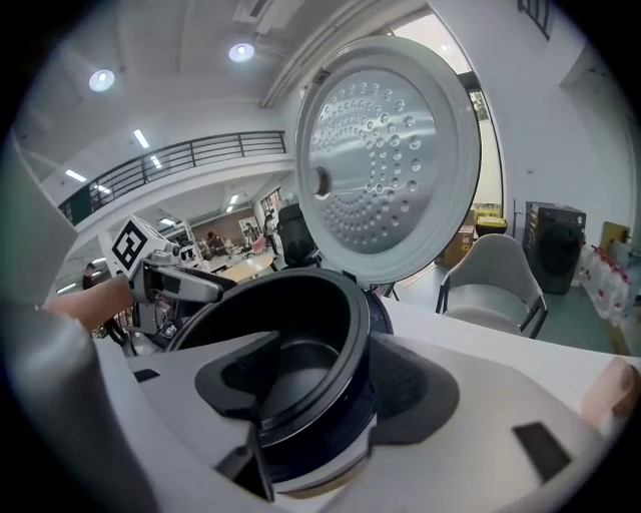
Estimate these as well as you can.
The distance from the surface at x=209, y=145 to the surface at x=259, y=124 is 1.84 m.
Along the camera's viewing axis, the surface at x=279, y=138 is 4.53 m out.
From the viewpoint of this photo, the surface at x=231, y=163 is 3.71 m away.
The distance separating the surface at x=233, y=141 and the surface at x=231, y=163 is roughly 0.92 m.
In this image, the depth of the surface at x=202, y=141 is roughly 3.23 m.
